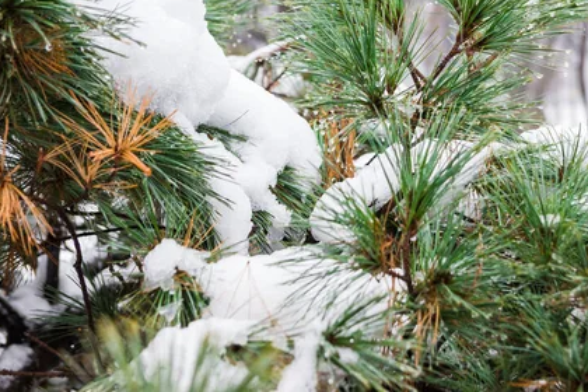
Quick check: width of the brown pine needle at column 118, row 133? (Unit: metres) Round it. 0.08 m
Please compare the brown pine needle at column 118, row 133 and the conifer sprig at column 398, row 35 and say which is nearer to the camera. the brown pine needle
